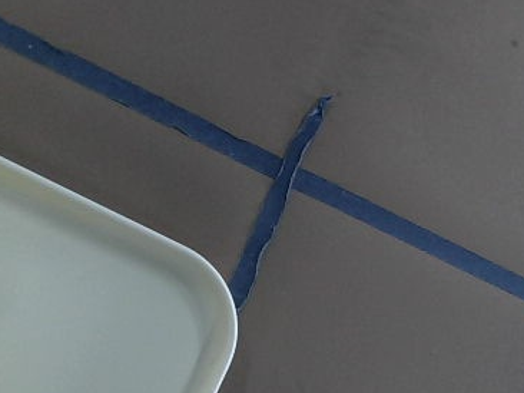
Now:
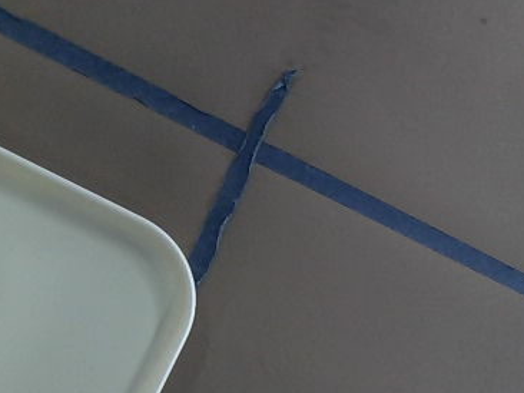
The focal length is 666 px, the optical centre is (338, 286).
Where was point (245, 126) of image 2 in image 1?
[282, 153]
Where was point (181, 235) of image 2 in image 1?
[220, 262]
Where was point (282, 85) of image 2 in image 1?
[318, 111]
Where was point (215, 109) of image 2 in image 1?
[253, 137]
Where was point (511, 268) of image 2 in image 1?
out of view
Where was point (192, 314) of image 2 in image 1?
[235, 341]
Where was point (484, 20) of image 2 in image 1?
[516, 43]
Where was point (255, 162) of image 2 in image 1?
[292, 188]
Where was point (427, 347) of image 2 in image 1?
[464, 371]
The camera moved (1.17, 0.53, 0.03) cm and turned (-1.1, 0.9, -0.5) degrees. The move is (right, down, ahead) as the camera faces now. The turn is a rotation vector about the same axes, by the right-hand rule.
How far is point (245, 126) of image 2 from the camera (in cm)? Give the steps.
Match in image 1: (282, 153)
Lens distortion: small
With the camera's turn undone = (282, 153) rotated by (1.1, -0.9, 0.5) degrees = (272, 139)
Disparity in x = 272 - 245 = 27 px
Pixels from centre = 272 - 338 = -66 px
Depth = (focal length * move right - pixels from centre * move ahead) / disparity = (666 * 1.17 - (-66) * 0.03) / 27 = (779.22 - (-1.98)) / 27 = 781.2 / 27 = 28.9 cm
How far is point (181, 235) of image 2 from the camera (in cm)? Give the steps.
Match in image 1: (220, 262)
Lens distortion: small
With the camera's turn undone = (220, 262) rotated by (1.1, -0.9, 0.5) degrees = (209, 248)
Disparity in x = 209 - 181 = 28 px
Pixels from centre = 209 - 338 = -129 px
Depth = (focal length * move right - pixels from centre * move ahead) / disparity = (666 * 1.17 - (-129) * 0.03) / 28 = (779.22 - (-3.87)) / 28 = 783.09 / 28 = 28.0 cm
